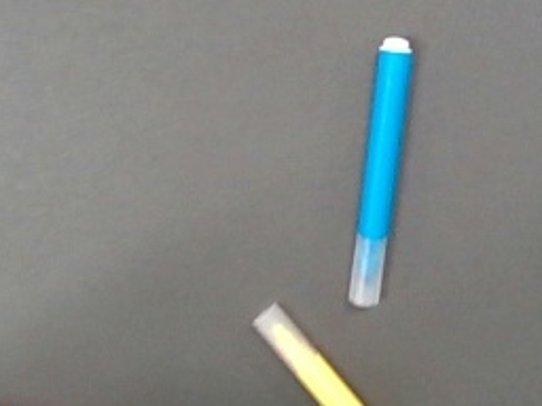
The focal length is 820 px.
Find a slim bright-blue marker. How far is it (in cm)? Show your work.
Location: (394, 51)
Edge pixels: (364, 307), (398, 39)
Size in the image = √((398 − 364)² + (307 − 39)²) = 270 px
True size ≈ 13.6 cm
Distance from the camera = focal length × true size ÷ size in the image = 820 × 13.6 ÷ 270 = 41.3 cm
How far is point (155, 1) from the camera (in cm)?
40.2
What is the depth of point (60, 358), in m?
0.44
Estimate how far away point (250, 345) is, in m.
0.43
